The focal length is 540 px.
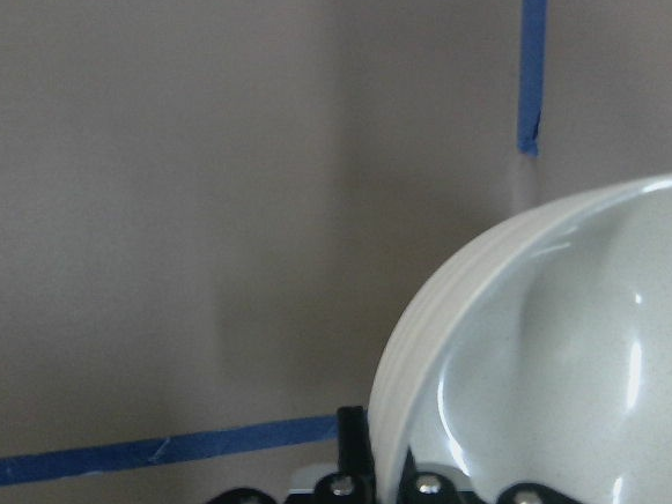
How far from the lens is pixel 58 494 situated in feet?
0.597

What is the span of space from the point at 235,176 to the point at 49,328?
0.258 ft

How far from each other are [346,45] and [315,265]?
0.251ft

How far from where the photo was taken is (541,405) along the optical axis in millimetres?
207

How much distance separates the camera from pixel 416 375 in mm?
126

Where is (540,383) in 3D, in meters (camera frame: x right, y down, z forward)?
(0.078, 0.050, 0.207)

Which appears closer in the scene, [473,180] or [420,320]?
[420,320]

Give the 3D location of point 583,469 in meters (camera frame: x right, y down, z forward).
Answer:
(0.093, 0.082, 0.204)

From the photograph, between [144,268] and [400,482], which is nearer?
[400,482]

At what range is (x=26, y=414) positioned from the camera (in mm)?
176

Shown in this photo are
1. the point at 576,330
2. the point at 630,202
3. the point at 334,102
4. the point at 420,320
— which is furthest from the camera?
the point at 576,330

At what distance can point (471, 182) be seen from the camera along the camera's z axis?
20.0cm

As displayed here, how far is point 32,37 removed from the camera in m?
0.160

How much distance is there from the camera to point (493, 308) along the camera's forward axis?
19.8 centimetres

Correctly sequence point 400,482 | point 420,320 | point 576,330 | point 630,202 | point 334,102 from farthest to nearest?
1. point 576,330
2. point 334,102
3. point 630,202
4. point 420,320
5. point 400,482

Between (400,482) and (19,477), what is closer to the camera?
(400,482)

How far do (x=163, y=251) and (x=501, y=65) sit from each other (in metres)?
0.137

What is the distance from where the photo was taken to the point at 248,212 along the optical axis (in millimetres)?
183

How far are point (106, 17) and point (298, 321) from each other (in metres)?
0.117

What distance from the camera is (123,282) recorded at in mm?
177

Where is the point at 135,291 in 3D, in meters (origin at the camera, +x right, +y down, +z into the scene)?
(-0.067, 0.013, 0.178)

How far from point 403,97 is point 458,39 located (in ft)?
0.095

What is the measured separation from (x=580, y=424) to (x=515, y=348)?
38mm
